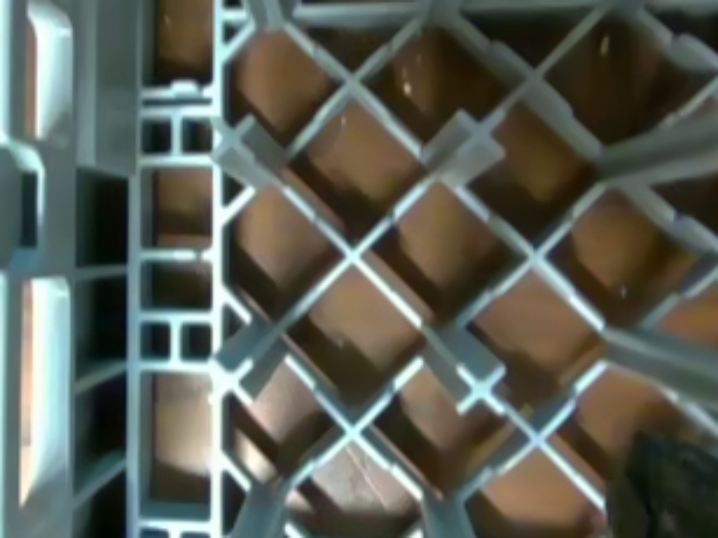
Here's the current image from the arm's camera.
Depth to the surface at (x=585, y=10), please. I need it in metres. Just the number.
0.237

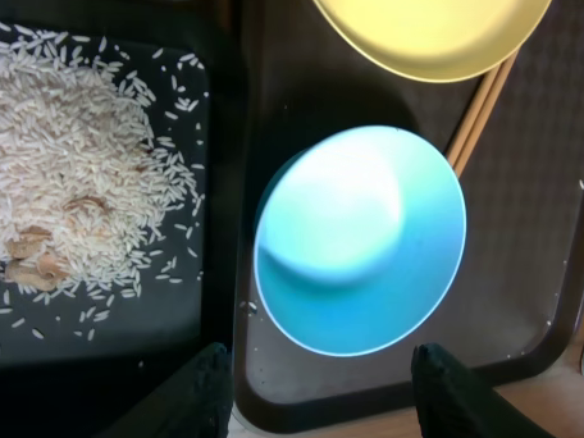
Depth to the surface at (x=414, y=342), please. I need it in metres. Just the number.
0.296

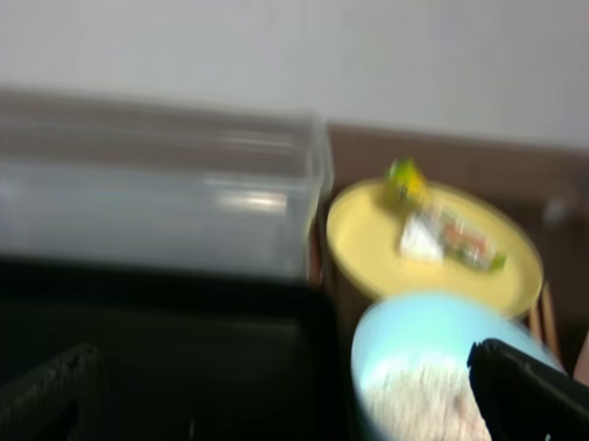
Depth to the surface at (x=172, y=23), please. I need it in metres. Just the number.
0.515

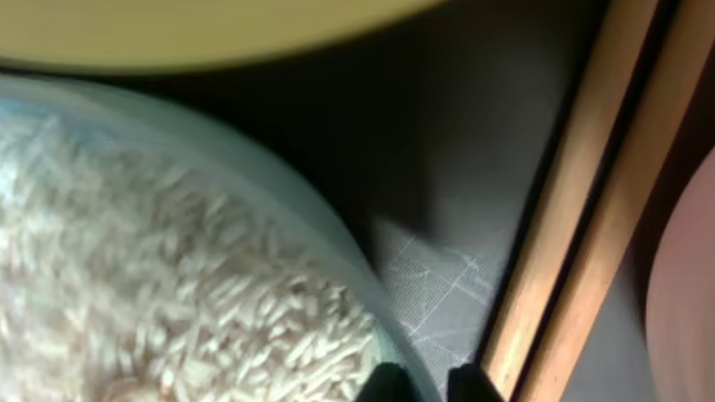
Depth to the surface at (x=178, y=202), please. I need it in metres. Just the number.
0.107

